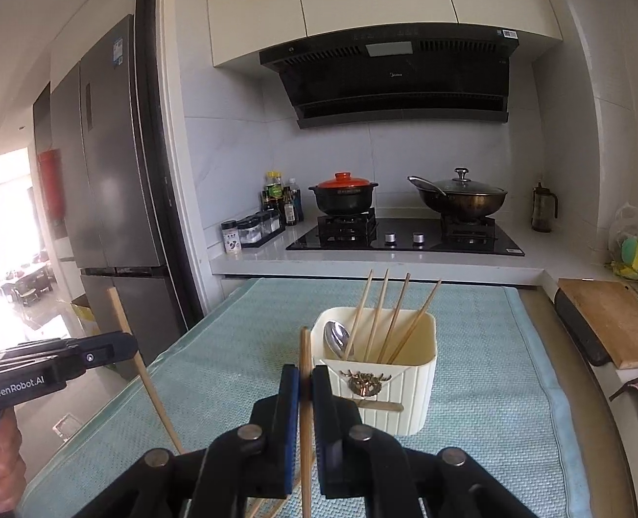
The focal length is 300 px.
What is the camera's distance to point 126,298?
1.17 meters

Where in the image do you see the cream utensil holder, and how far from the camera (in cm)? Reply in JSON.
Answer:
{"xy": [399, 395], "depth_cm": 31.4}

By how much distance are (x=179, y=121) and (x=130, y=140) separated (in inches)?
9.15

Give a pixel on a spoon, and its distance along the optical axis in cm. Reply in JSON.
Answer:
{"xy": [338, 339], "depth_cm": 42.4}

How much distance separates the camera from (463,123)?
1081 millimetres

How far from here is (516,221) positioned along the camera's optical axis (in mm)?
1119

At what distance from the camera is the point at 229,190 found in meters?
1.09

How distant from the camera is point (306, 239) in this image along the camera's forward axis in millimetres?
1052

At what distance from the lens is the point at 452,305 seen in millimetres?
647

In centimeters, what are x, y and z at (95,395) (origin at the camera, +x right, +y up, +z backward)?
(-163.7, -95.2, -157.5)

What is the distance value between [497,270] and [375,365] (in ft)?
1.84

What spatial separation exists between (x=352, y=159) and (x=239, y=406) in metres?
1.14

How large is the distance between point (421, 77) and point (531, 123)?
1.747ft

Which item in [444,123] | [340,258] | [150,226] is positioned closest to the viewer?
[340,258]

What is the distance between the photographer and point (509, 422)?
316 mm

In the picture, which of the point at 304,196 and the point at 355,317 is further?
the point at 304,196

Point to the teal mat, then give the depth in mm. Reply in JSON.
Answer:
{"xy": [220, 380], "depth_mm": 481}

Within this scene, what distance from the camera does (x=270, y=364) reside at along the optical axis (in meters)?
0.52

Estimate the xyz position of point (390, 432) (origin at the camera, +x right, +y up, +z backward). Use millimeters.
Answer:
(98, -223, -338)
